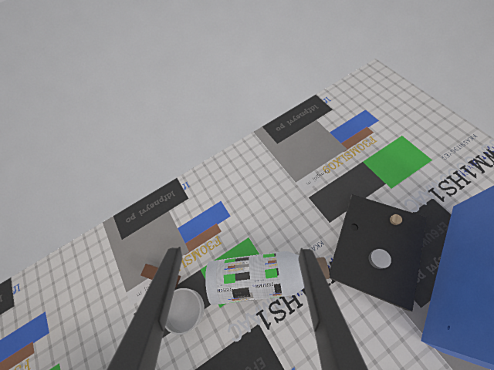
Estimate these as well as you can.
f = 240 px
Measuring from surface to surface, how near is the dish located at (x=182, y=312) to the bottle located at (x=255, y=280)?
Roughly 0.8 inches.
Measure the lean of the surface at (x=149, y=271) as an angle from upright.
Roughly 90°.
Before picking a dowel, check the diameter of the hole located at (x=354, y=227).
Roughly 0.5 inches.
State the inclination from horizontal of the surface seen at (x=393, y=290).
Roughly 0°.
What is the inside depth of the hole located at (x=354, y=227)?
Roughly 0.2 inches.
